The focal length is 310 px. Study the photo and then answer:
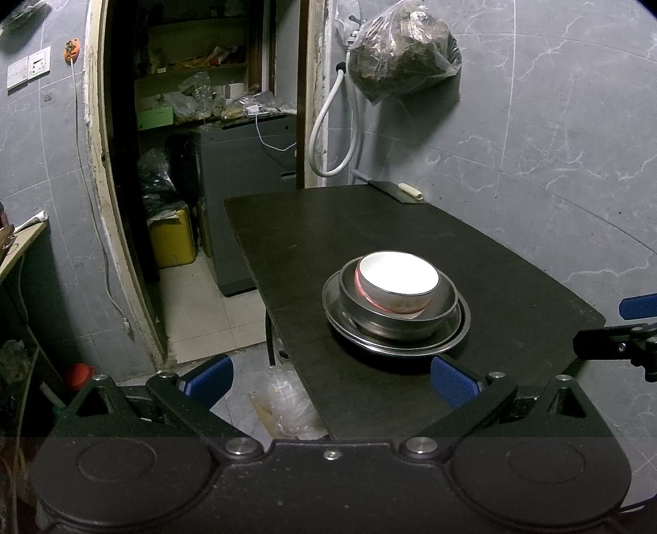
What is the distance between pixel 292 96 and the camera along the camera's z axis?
1371 millimetres

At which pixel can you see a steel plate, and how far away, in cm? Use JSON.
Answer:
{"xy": [349, 329], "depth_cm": 29.2}

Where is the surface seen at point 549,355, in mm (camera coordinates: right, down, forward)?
(265, 91, 304)

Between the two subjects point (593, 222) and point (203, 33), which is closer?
point (593, 222)

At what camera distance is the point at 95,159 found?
25.70 inches

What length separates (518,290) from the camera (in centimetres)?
42.6

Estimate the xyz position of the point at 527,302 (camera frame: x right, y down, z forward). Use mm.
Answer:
(289, 33, 396)

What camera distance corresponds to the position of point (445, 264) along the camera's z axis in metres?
0.48

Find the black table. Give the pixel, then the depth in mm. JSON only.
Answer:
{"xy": [329, 238], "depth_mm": 536}

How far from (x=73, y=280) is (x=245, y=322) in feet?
2.75

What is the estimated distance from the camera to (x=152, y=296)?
1540 mm

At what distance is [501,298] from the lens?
40.5 cm

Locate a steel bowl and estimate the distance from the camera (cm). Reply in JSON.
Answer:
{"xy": [394, 318], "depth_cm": 26.6}

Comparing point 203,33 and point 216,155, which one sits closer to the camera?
point 216,155

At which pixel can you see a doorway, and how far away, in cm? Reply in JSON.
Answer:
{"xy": [197, 164], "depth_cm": 124.5}

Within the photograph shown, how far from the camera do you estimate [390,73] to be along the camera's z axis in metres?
0.56

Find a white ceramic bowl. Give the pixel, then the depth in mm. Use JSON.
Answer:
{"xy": [397, 284], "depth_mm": 293}

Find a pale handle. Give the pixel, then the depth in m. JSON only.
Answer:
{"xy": [410, 191], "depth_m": 0.771}

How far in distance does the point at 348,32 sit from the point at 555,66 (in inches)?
20.41

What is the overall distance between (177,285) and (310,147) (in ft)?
4.11

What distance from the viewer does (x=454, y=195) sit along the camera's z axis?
0.67 meters

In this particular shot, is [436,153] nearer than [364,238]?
No

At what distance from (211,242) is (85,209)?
730 mm
